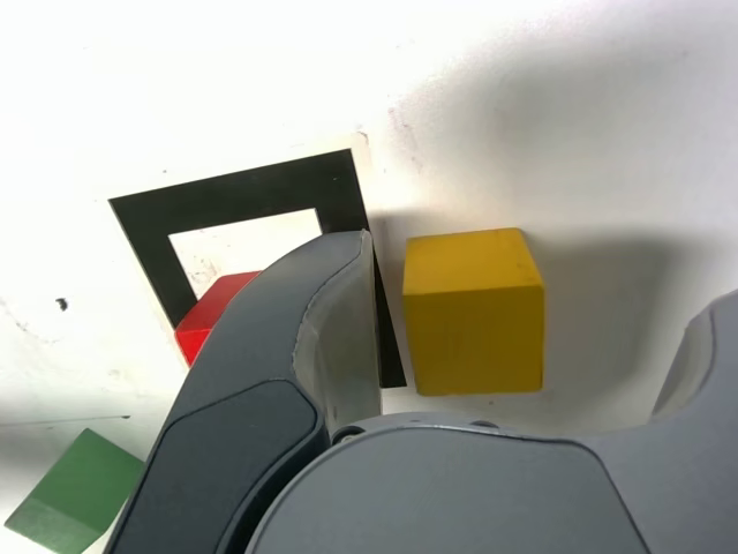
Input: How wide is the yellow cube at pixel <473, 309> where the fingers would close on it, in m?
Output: The real-world width of the yellow cube at pixel <473, 309> is close to 0.039 meters.
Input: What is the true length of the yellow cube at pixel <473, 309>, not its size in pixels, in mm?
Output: Tip to tip, the yellow cube at pixel <473, 309> measures about 55 millimeters.
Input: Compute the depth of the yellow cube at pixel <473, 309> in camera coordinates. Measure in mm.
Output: The yellow cube at pixel <473, 309> appears at a camera distance of 126 millimeters.
